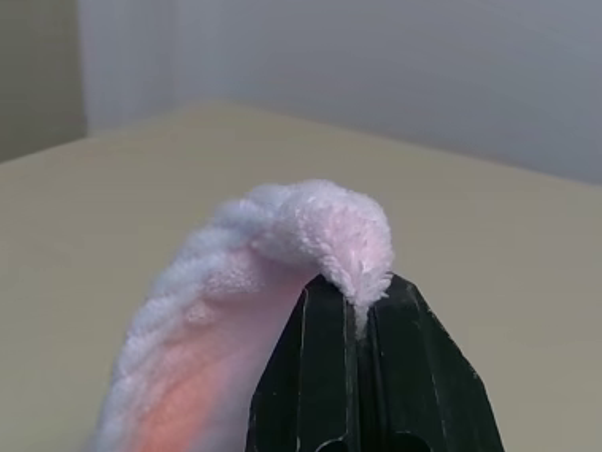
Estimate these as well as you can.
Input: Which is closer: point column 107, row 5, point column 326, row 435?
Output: Point column 326, row 435.
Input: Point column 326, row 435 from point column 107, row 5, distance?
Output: 91.7 cm.
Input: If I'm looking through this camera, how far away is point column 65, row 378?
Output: 41.6 cm.
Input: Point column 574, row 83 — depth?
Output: 72.3 cm.
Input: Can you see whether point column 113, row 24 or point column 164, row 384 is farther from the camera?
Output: Point column 113, row 24.
